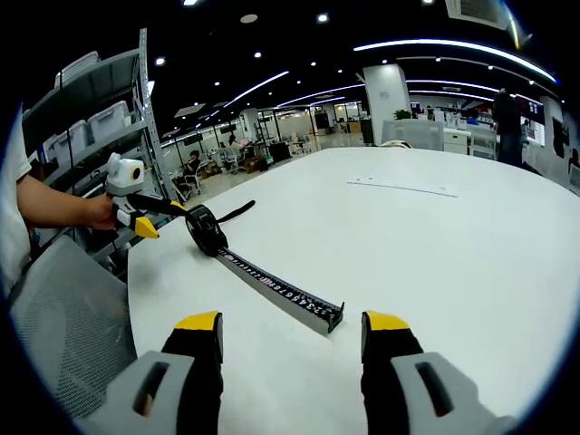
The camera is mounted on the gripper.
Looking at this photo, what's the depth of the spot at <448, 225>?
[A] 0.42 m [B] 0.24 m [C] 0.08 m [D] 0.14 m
[B] 0.24 m
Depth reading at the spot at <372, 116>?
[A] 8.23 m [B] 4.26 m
[B] 4.26 m
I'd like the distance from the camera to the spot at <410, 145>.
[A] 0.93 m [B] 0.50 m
[A] 0.93 m
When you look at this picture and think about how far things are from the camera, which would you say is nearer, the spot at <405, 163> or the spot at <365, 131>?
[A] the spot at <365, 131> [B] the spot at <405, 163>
[B] the spot at <405, 163>
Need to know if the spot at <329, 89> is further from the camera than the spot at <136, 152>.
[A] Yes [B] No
[A] Yes
